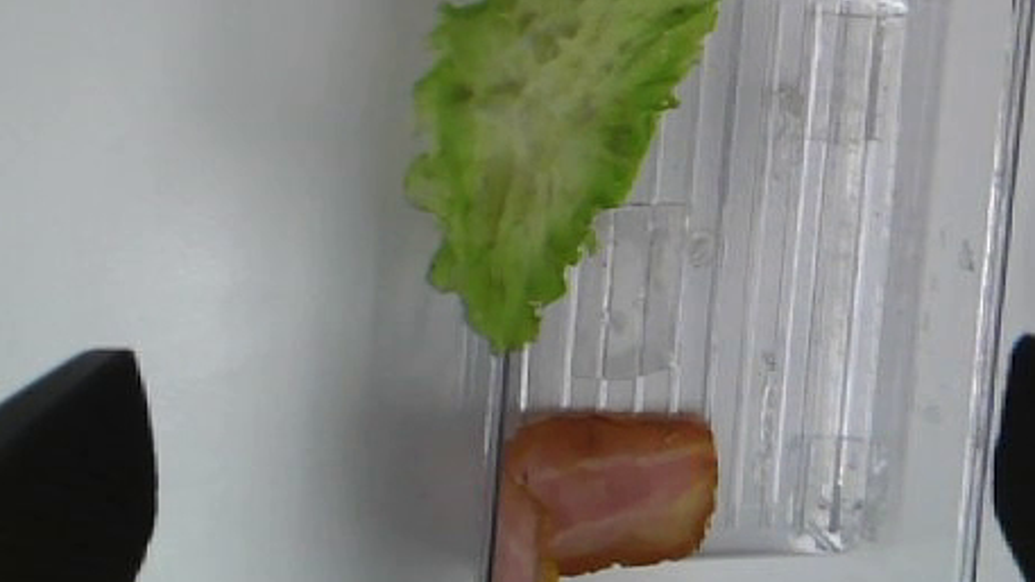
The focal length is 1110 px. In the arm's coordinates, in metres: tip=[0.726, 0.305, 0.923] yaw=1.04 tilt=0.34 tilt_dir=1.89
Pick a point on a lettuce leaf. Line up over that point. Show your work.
Lettuce leaf: pixel (553, 96)
Going straight down, the gripper lands at: (444, 228)
Offset right in the image ≈ 0.031 m
Offset up in the image ≈ 0.023 m
Image right, in the arm's axes = (cos(yaw), sin(yaw)) = (cos(1.04), sin(1.04)) = (0.506, 0.862)
Image up, in the arm's axes = (-sin(yaw), cos(yaw)) = (-0.862, 0.506)
Move = offset right * image right + offset up * image up = 0.031 * (0.506, 0.862) + 0.023 * (-0.862, 0.506) = (-0.004, 0.038) m
Target = tip + move = (0.726, 0.305) + (-0.004, 0.038) = (0.722, 0.343) m
Length of the move = sqrt((-0.004)^2 + 0.038^2) = 0.038 m
Lined up before moving (within 0.02 m)? 0.038 >= 0.02, so no
